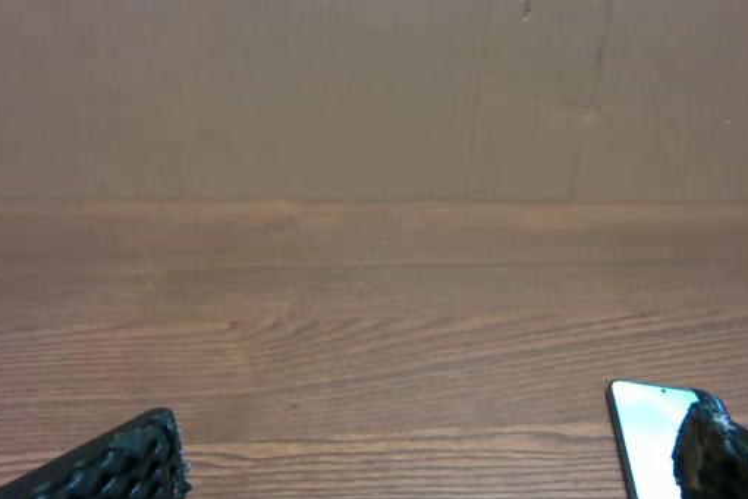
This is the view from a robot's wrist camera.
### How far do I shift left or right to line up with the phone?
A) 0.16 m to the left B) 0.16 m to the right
B

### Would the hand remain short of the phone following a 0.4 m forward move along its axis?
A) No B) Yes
A

